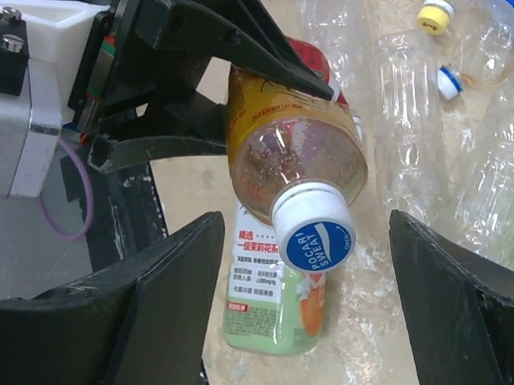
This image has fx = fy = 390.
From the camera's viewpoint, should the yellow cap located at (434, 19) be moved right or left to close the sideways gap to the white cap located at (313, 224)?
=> left
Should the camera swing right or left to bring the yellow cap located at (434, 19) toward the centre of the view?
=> right
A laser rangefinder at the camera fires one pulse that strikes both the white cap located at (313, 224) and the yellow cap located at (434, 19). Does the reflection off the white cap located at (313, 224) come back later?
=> no
